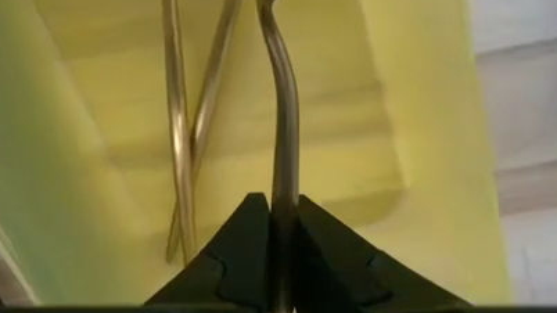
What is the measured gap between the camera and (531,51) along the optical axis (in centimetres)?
16.8

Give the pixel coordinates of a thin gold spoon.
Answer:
[284,144]

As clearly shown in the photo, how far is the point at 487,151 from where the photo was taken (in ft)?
0.607

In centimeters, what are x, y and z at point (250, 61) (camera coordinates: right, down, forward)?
(-1.1, -3.5, 16.3)

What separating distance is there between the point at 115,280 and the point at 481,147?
0.165 m

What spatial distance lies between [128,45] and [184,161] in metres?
0.049

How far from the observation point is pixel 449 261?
20.9 cm

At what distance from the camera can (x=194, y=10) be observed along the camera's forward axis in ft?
0.503

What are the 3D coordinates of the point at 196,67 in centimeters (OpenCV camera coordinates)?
(-3.0, -3.3, 16.2)

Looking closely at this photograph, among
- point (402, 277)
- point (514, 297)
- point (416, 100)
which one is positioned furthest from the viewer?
point (514, 297)

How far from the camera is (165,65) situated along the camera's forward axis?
0.161 m

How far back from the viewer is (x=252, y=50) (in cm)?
16.1

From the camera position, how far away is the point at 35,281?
7.08 inches

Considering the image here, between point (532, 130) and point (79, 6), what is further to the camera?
point (532, 130)

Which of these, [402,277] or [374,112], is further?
[374,112]

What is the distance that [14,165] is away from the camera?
162mm

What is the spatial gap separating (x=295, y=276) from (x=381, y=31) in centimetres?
10.4

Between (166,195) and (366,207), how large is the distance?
0.274ft
